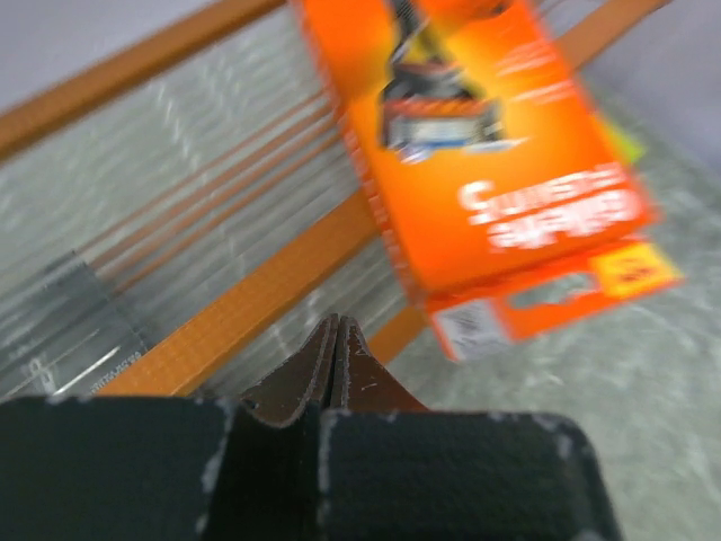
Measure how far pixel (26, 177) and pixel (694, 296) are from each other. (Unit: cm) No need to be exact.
55 centimeters
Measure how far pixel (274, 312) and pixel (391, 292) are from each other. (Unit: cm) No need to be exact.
18 centimeters
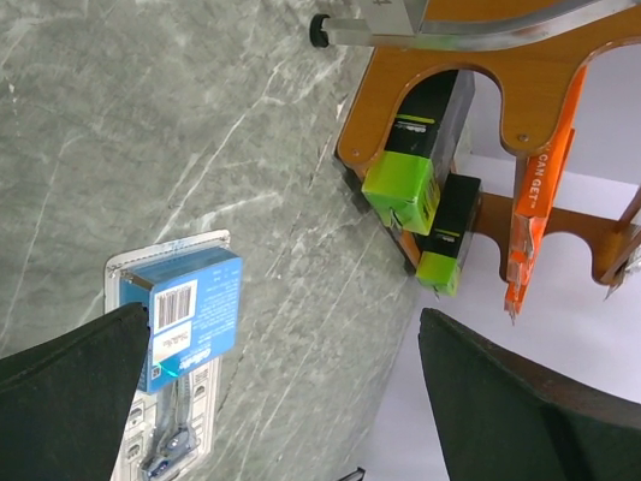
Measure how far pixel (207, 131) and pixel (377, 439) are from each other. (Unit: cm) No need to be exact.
84 centimeters
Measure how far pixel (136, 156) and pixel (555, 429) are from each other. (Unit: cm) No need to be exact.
23 centimeters
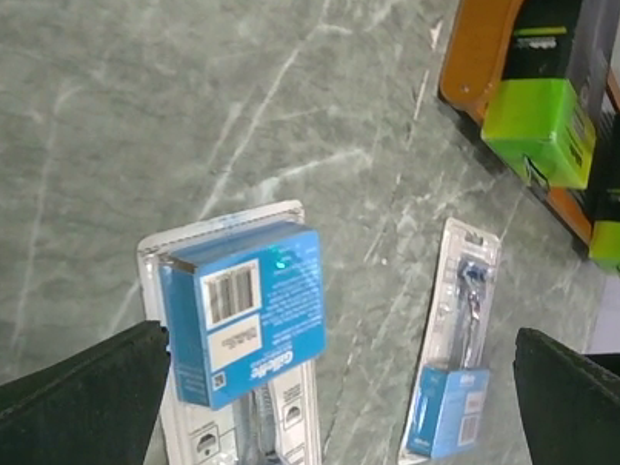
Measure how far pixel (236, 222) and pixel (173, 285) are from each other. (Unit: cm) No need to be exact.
5 centimeters
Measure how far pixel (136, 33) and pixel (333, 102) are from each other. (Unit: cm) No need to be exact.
13 centimeters
